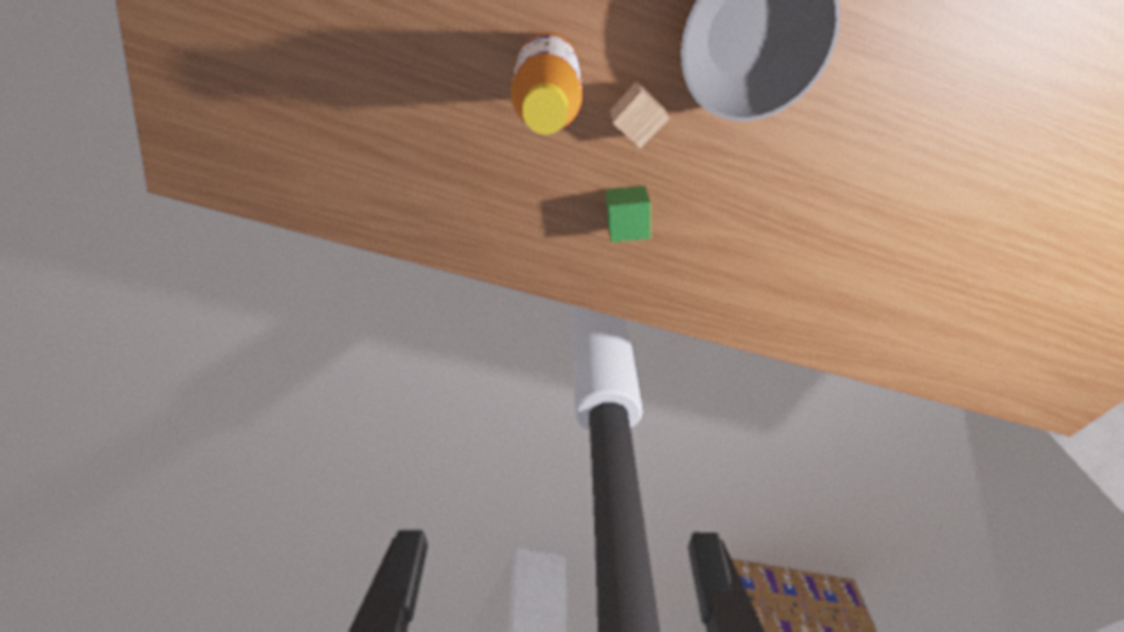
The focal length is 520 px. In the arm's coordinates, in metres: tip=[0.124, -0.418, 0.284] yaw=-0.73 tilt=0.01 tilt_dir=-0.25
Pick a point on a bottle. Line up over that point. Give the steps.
Bottle: pixel (547, 83)
Spot straight below the gripper: (557, 112)
Gap right in the image: about -0.007 m
Gap up in the image: about 0.015 m
Image right, in the arm's axes = (cos(yaw), sin(yaw)) = (cos(-0.73), sin(-0.73)) = (0.745, -0.667)
Image up, in the arm's axes = (-sin(yaw), cos(yaw)) = (0.667, 0.745)
Move = gap right * image right + gap up * image up = -0.007 * (0.745, -0.667) + 0.015 * (0.667, 0.745) = (0.005, 0.016) m
New position = tip + move = (0.124, -0.418) + (0.005, 0.016) = (0.129, -0.402) m
Length of the move = sqrt(0.005^2 + 0.016^2) = 0.017 m
Already lined up (within 0.02 m)? 0.017 < 0.02, so yes
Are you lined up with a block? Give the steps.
Block: pixel (638, 114)
Spot straight below the gripper: (557, 112)
Gap right in the image: about 0.069 m
Gap up in the image: about -0.029 m
Image right, in the arm's axes = (cos(yaw), sin(yaw)) = (cos(-0.73), sin(-0.73)) = (0.745, -0.667)
Image up, in the arm's axes = (-sin(yaw), cos(yaw)) = (0.667, 0.745)
Move = gap right * image right + gap up * image up = 0.069 * (0.745, -0.667) + (-0.029) * (0.667, 0.745) = (0.032, -0.068) m
New position = tip + move = (0.124, -0.418) + (0.032, -0.068) = (0.156, -0.486) m
Length of the move = sqrt(0.032^2 + (-0.068)^2) = 0.075 m
Lined up (within 0.02 m)? 0.075 >= 0.02, so no
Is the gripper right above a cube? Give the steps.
Cube: pixel (629, 213)
Spot straight below the gripper: (557, 112)
Gap right in the image: about 0.069 m
Gap up in the image: about -0.119 m
Image right, in the arm's axes = (cos(yaw), sin(yaw)) = (cos(-0.73), sin(-0.73)) = (0.745, -0.667)
Image up, in the arm's axes = (-sin(yaw), cos(yaw)) = (0.667, 0.745)
Move = gap right * image right + gap up * image up = 0.069 * (0.745, -0.667) + (-0.119) * (0.667, 0.745) = (-0.028, -0.135) m
New position = tip + move = (0.124, -0.418) + (-0.028, -0.135) = (0.096, -0.553) m
Length of the move = sqrt((-0.028)^2 + (-0.135)^2) = 0.138 m
Lined up (within 0.02 m)? 0.138 >= 0.02, so no
